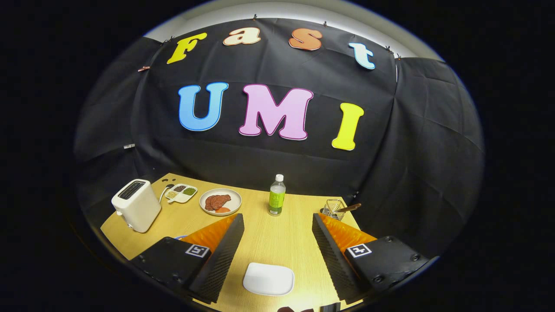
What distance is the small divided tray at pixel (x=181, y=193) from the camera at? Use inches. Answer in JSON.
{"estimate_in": 23.3}
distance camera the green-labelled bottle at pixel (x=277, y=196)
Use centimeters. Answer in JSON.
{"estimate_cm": 53.9}
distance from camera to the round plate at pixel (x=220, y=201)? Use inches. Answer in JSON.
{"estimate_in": 23.6}
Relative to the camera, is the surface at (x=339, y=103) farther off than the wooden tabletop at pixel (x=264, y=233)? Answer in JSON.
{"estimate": true}
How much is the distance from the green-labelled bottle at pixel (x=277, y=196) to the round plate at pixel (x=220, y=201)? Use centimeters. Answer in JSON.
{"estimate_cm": 28.2}
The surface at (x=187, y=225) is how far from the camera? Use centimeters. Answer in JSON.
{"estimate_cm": 42.1}
